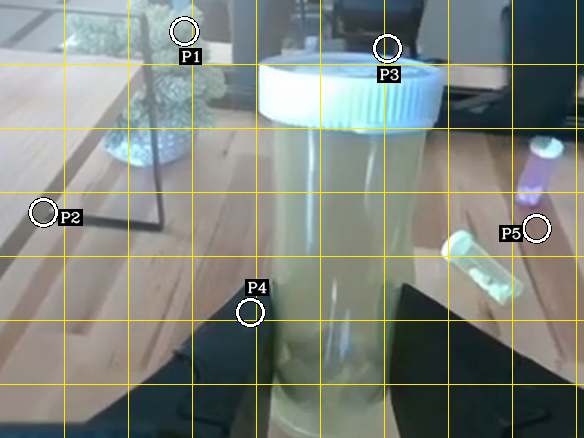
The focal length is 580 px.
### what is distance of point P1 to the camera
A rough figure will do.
About 494 millimeters

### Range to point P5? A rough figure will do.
About 501 millimeters

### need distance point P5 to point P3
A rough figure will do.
About 239 millimeters

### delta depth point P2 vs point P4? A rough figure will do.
About 179 millimeters

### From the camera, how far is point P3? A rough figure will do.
About 600 millimeters

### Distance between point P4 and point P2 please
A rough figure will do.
About 211 millimeters

